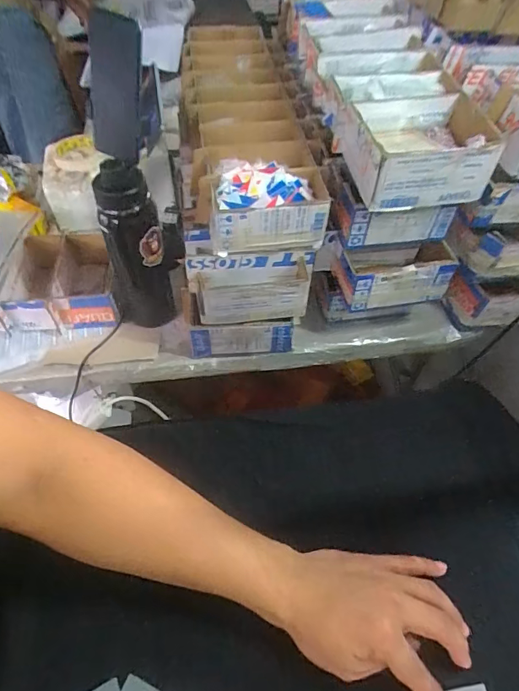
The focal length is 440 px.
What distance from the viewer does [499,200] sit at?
0.599 meters

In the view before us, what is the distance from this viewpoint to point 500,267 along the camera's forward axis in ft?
2.191

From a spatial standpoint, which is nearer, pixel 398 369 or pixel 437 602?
pixel 437 602

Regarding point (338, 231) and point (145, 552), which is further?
point (338, 231)

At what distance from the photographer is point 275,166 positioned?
59.6cm

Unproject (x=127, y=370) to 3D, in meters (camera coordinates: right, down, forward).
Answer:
(-0.210, 0.040, 0.698)

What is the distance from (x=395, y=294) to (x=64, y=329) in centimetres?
52.9

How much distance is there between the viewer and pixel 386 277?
0.615 m

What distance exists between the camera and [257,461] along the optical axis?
463 mm

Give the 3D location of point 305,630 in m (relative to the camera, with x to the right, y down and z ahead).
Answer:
(0.035, 0.216, 0.332)

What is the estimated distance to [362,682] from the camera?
1.100 feet

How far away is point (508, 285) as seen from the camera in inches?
28.40

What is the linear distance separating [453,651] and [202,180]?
56.4 cm

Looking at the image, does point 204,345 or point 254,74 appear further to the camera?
point 254,74

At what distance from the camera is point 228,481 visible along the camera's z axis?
1.490ft

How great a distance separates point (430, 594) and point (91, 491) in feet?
0.904

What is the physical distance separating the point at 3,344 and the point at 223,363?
37.4 centimetres

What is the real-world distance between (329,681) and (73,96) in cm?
183.4

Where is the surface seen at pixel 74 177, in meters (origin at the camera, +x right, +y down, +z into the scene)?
(-0.345, -0.313, 0.814)

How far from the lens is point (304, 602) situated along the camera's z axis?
1.094ft

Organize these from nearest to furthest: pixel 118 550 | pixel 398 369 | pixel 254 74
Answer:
1. pixel 118 550
2. pixel 254 74
3. pixel 398 369

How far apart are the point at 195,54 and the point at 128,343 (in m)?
0.622

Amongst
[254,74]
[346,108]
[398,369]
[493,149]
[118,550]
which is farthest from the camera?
[398,369]
